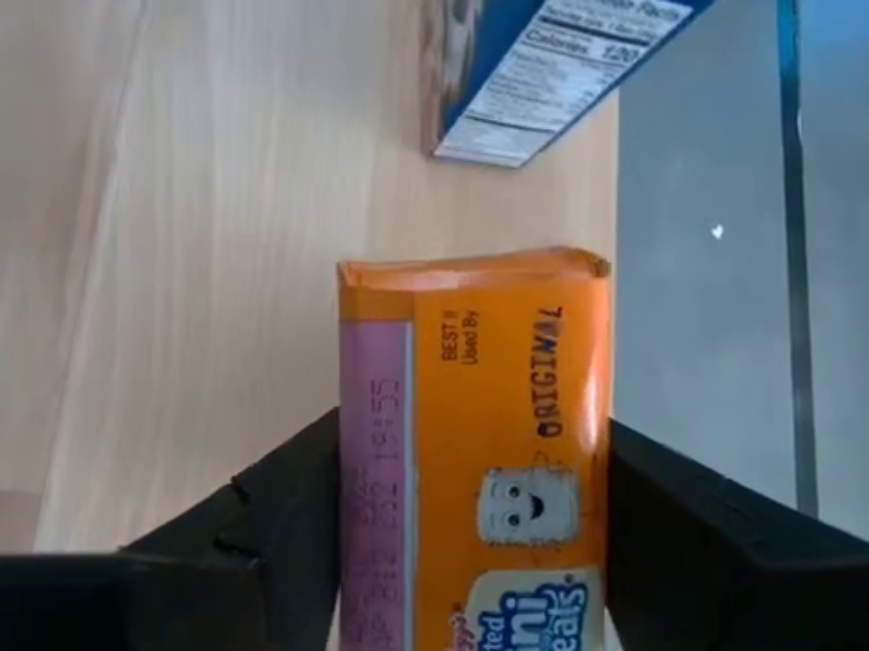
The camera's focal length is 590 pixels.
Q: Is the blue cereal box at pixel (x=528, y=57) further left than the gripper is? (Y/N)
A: N
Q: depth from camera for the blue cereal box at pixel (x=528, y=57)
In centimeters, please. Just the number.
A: 16.5
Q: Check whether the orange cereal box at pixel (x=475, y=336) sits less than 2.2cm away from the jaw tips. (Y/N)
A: N
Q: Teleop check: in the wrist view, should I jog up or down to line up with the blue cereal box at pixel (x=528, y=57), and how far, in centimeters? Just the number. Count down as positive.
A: -7.0
